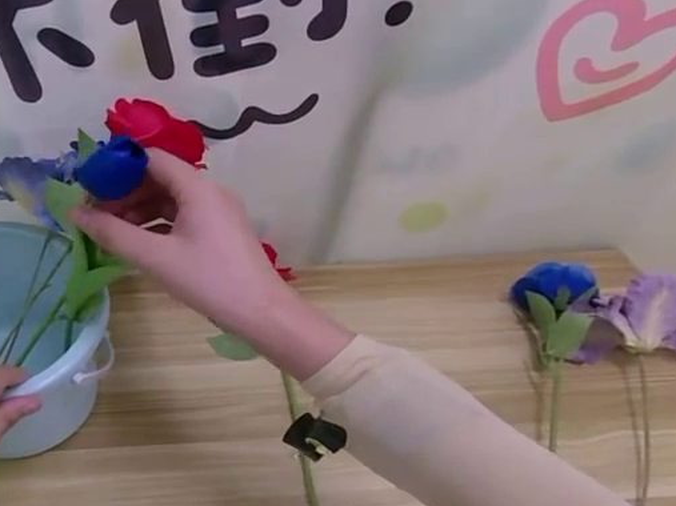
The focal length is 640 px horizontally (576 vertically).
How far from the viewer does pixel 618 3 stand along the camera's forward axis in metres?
0.575

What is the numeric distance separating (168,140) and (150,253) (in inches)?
4.06

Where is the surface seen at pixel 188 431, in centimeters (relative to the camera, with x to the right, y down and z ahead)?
(-13.2, 18.0, 55.9)

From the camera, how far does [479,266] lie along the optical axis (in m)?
0.806

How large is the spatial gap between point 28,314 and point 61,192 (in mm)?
117

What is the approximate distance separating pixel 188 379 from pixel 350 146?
0.919 ft

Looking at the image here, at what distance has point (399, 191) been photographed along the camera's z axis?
2.225ft

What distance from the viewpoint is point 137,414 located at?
562 mm

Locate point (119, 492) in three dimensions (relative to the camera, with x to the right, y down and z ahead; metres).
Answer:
(-0.180, 0.225, 0.498)

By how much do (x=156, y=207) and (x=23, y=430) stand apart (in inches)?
10.44

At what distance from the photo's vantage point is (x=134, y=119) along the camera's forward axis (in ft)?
1.367

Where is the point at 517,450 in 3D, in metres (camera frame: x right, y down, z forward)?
(0.086, 0.109, 0.343)

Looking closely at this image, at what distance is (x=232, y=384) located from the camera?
0.613m

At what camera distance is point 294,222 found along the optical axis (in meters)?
0.665

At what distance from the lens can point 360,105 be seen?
0.568 metres

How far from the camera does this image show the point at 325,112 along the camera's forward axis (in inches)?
21.88
